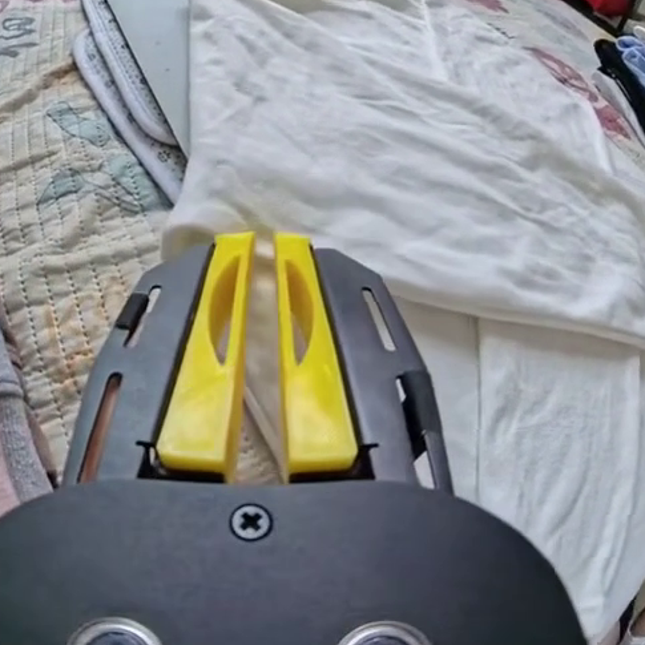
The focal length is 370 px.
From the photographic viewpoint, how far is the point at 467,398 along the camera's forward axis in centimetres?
23.7

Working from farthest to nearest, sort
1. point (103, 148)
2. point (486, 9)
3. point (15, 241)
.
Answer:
point (486, 9)
point (103, 148)
point (15, 241)

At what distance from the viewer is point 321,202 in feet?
0.851

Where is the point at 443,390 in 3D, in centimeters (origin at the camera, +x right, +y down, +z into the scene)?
(7.6, 4.4, 23.5)

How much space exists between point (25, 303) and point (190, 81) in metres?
0.234

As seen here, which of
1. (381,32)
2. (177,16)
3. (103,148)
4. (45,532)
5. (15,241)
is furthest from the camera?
(381,32)

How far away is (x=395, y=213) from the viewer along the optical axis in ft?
0.908

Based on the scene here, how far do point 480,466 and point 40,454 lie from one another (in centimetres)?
25.7

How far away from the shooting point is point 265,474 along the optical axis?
0.702 feet

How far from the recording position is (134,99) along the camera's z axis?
0.276 metres

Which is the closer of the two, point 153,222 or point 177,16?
point 153,222

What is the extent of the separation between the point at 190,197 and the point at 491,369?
229mm

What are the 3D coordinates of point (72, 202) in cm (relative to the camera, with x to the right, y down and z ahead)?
(-20.0, -8.8, 24.6)

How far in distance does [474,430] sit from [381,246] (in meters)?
0.137

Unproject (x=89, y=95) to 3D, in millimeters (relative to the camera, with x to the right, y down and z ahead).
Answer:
(-240, -228, 288)

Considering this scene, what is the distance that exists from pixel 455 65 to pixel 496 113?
0.107 metres

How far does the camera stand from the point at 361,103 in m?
0.316

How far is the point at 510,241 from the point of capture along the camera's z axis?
291 mm

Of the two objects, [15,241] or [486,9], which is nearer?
[15,241]

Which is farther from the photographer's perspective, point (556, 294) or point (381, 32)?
point (381, 32)

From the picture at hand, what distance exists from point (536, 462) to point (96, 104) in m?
0.486

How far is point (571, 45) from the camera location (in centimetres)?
66.9

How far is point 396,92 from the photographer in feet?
1.110
